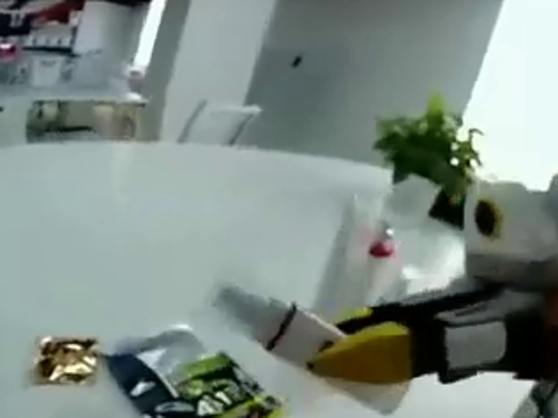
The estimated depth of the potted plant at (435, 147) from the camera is 106.8 cm.
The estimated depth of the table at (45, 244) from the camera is 47.1 cm.
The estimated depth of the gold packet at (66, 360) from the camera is 29.3 cm.
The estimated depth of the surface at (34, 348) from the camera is 29.3 cm.
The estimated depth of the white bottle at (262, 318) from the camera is 18.0 cm.
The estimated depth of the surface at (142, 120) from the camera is 293.5 cm.
